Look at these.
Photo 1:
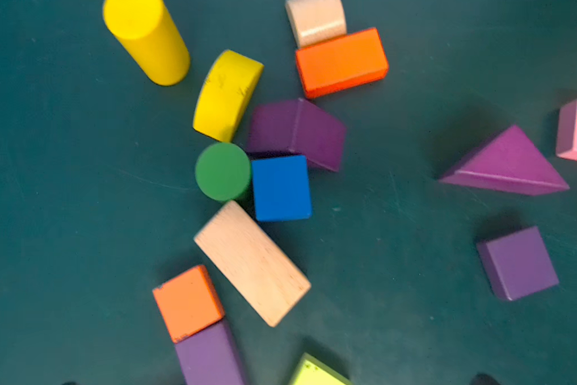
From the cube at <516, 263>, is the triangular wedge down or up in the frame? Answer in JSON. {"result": "up"}
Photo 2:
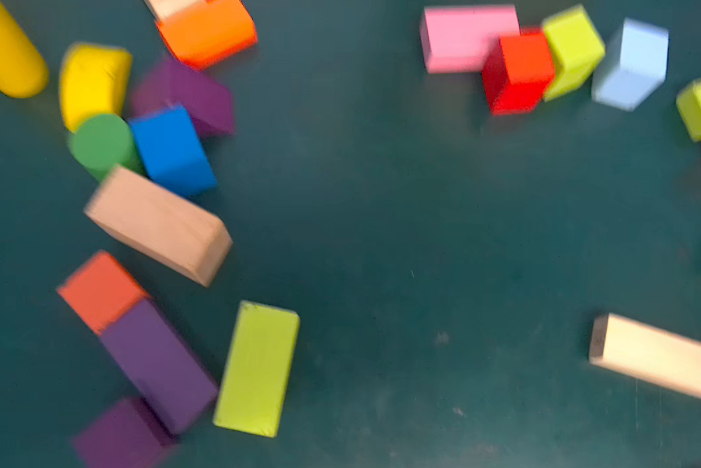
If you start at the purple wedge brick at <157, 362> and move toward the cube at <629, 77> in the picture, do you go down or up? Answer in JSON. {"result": "up"}
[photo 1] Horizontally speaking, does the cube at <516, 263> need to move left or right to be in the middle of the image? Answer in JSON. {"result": "left"}
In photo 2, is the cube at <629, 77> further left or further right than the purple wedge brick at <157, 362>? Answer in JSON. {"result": "right"}
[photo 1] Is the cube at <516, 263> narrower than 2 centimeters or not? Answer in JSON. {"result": false}
